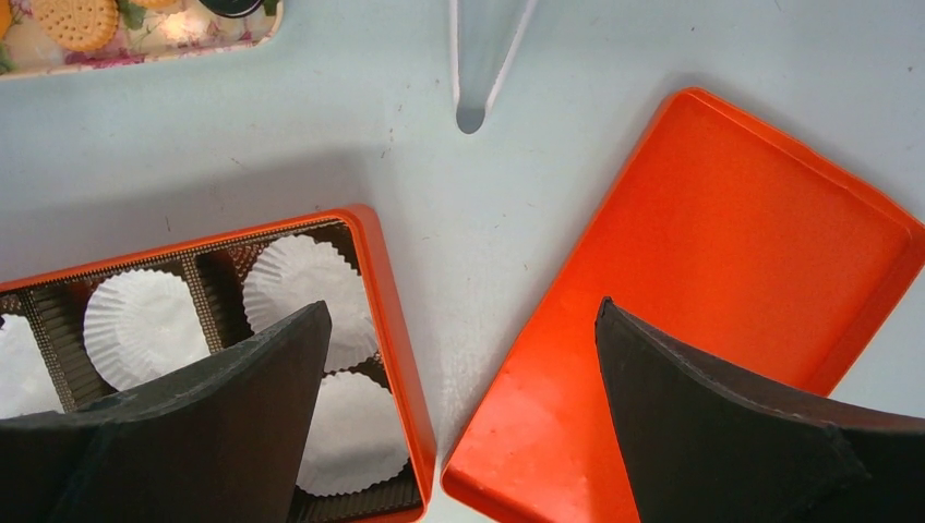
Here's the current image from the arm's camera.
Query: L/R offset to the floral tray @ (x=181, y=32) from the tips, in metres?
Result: left 0.177
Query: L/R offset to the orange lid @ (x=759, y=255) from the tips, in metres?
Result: right 0.200
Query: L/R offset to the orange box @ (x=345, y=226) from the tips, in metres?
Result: left 0.071
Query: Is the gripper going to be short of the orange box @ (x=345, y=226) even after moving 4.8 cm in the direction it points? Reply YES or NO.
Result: YES
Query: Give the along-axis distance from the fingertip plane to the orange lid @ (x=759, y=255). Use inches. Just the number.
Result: 4.7
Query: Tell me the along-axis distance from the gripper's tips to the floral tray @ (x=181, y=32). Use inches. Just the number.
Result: 8.5
